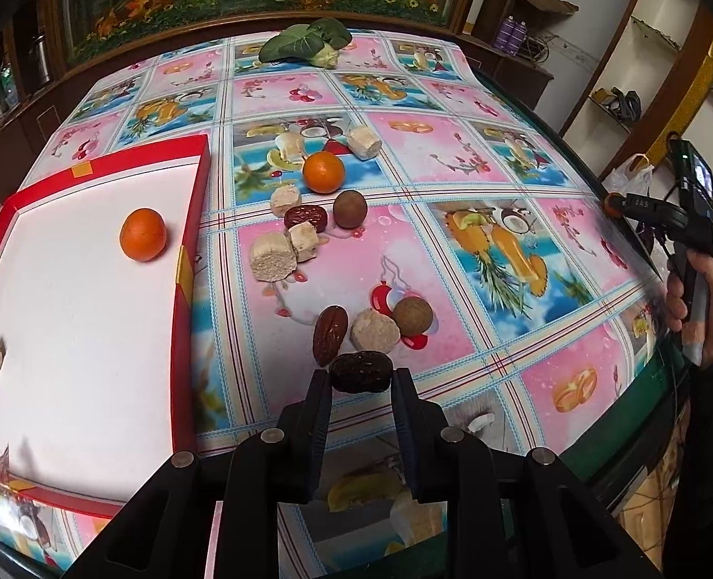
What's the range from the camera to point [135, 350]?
13.4 cm
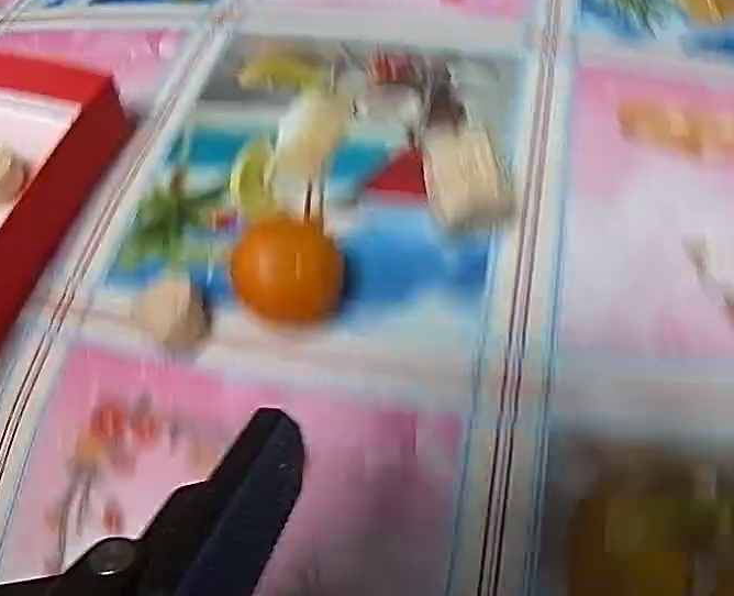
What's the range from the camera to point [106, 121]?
22.8 cm
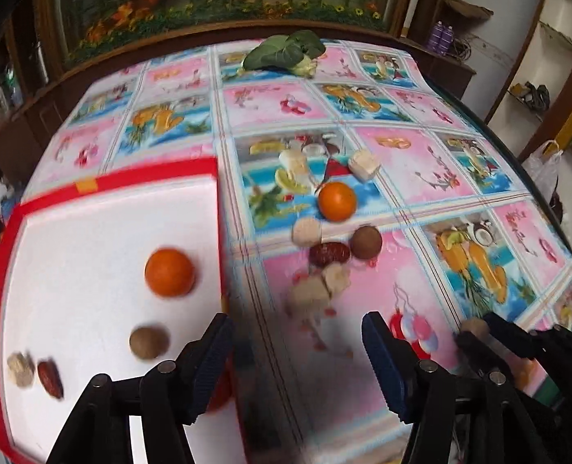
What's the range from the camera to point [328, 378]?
13.4 cm
